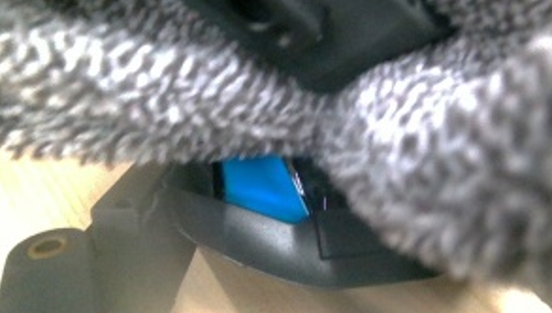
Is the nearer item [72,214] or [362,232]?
[362,232]

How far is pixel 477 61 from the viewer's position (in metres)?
0.049

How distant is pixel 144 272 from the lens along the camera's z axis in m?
0.082

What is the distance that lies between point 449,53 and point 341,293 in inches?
2.54

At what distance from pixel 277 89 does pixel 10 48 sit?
0.103 feet

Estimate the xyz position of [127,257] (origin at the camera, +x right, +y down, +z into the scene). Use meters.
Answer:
(-0.028, 0.019, 0.080)

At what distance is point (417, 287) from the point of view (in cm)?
9.6

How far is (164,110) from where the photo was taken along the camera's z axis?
0.053m

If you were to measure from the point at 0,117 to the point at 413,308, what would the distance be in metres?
0.087

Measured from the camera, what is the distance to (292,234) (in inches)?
2.78

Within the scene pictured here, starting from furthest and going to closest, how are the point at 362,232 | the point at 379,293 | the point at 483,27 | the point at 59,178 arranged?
the point at 59,178 > the point at 379,293 > the point at 362,232 > the point at 483,27

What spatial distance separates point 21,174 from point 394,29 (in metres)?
0.110

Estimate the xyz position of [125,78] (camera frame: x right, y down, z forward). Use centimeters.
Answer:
(-1.8, -1.0, 5.0)

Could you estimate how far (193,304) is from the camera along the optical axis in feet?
0.323

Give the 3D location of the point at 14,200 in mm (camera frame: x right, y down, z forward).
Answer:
(-69, 12, 114)

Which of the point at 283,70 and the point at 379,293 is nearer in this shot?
the point at 283,70

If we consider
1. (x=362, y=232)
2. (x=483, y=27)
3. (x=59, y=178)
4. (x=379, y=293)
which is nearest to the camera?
(x=483, y=27)

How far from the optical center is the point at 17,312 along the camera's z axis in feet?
0.208

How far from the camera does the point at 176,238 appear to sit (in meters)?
0.087

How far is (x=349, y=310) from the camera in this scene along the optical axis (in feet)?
0.311

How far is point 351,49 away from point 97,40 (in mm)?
31
